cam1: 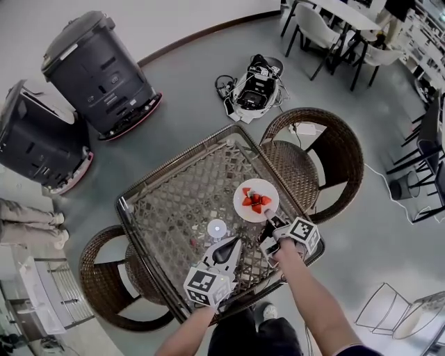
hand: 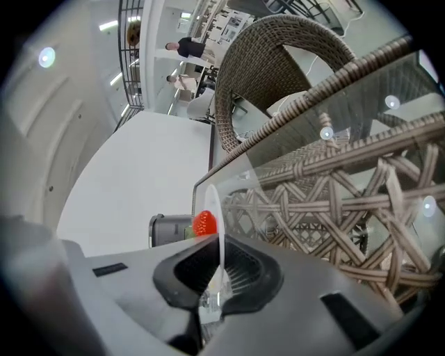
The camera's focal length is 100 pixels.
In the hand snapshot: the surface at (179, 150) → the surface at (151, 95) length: 3.10 metres.
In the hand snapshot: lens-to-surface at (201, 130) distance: 2.40 metres.
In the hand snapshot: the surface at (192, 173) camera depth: 2.01 metres.
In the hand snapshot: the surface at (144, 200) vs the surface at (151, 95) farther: The surface at (151, 95).
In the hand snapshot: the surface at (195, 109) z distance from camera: 1.15 metres.
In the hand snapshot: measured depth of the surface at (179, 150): 2.03 metres.
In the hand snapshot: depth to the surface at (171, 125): 2.10 metres.
